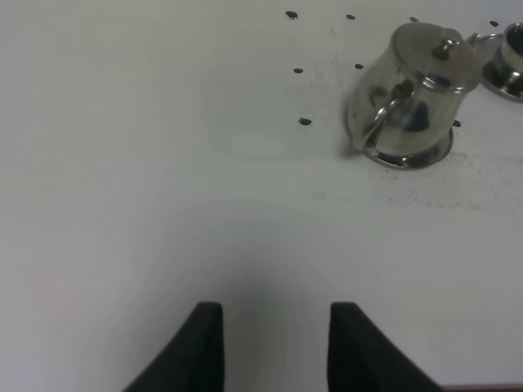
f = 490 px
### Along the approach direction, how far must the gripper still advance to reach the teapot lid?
0.271 m

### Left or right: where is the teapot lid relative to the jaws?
right

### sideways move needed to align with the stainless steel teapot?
0.103 m to the right

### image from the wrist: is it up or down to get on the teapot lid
up

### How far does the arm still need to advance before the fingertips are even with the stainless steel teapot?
0.267 m

